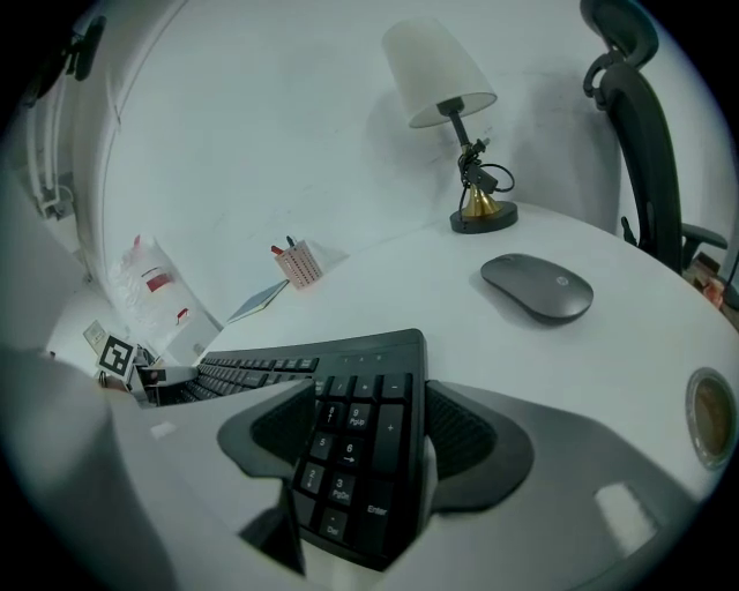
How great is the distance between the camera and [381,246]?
0.41 m

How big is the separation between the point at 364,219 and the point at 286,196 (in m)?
0.22

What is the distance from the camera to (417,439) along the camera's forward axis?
0.08 m

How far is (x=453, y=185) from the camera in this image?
0.34m

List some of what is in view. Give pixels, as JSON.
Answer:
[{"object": "keyboard", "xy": [352, 463]}]

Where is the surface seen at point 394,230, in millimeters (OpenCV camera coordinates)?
(61, -159, 422)

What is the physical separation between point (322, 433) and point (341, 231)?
431mm

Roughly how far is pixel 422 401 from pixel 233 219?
2.144 ft

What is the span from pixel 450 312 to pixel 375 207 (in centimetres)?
33.6

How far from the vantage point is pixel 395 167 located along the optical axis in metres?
0.34

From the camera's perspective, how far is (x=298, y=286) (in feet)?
1.35

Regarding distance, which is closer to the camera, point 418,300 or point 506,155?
point 418,300

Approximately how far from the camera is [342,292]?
0.30 metres

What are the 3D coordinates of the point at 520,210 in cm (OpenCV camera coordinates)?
(30.8, -17.0, 27.3)

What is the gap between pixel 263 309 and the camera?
1.380 feet

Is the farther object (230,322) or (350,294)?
(230,322)

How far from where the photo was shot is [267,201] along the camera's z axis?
1.345 ft

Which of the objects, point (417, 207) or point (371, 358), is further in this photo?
point (417, 207)
